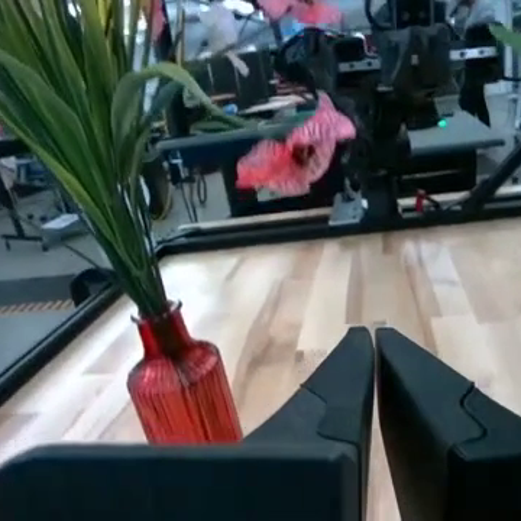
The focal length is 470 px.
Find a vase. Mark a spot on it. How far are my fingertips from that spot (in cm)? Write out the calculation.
Where the fingertips would meet: at (374, 346), depth ≈ 11.0 cm
Vase: at (177, 381), depth ≈ 28.0 cm
Ahead = object depth - fingertip depth = 28.0 - 11.0 = 17.0 cm
Right of the fingertips ≈ -10.2 cm
Down from the fingertips ≈ 5.1 cm
Total distance = √(ahead² + right² + down²) = √(17.0² + (-10.2)² + 5.1²) = 20.5 cm
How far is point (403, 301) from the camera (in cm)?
51.7
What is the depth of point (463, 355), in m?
0.408
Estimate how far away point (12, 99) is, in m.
0.196
